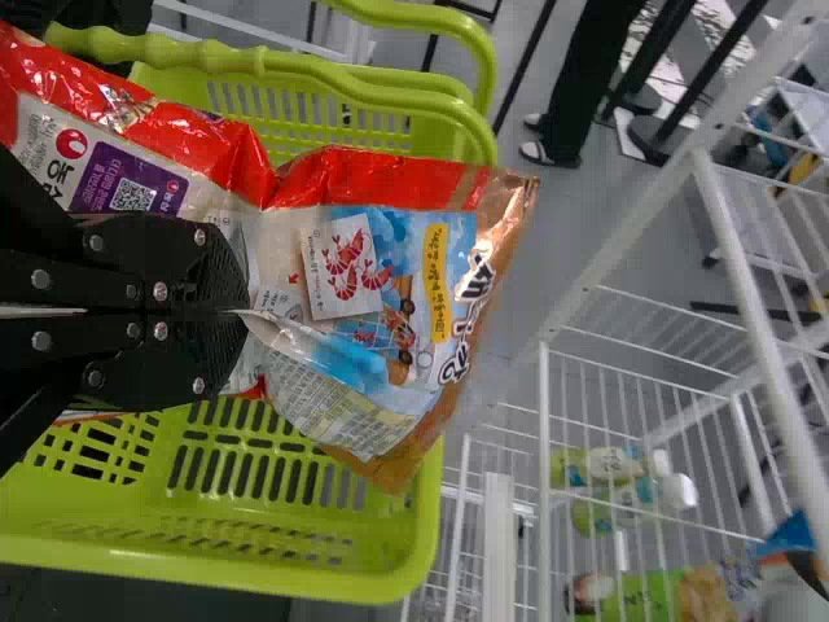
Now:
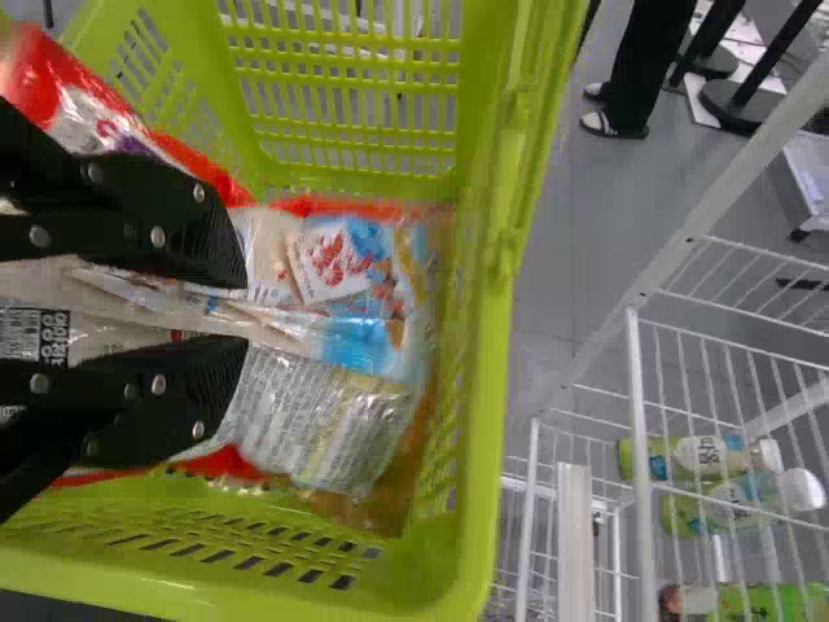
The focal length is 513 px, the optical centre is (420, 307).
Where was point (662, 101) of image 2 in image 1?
[594, 133]
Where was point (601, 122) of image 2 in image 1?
[539, 151]
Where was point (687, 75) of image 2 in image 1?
[617, 110]
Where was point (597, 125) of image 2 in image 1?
[535, 154]
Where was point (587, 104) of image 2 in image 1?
[526, 133]
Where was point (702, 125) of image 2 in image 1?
[629, 156]
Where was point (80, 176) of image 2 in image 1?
moved
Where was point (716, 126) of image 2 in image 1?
[641, 158]
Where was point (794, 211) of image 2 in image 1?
[708, 240]
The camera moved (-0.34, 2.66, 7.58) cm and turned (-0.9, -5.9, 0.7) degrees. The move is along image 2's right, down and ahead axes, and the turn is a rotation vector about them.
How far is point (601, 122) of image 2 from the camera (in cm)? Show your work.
Same point in image 1: (539, 151)
Lens distortion: small
Without the rotation = (539, 151) rotated by (0.9, 5.9, -0.7) degrees = (595, 136)
Parallax in y = 136 − 122 = 14 px
Pixels from centre = 136 − 307 = -171 px
Depth = (focal length × move down − pixels from centre × move ahead) / parallax = (513 × 2.66 − (-171) × 7.58) / 14 = (1364.58 − (-1296.18)) / 14 = 2660.76 / 14 = 190.1 cm
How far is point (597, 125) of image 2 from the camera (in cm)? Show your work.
Same point in image 1: (535, 154)
Lens distortion: small
Without the rotation = (535, 154) rotated by (0.9, 5.9, -0.7) degrees = (591, 139)
Parallax in y = 139 − 125 = 14 px
Pixels from centre = 139 − 307 = -168 px
Depth = (focal length × move down − pixels from centre × move ahead) / parallax = (513 × 2.66 − (-168) × 7.58) / 14 = (1364.58 − (-1273.44)) / 14 = 2638.02 / 14 = 188.4 cm
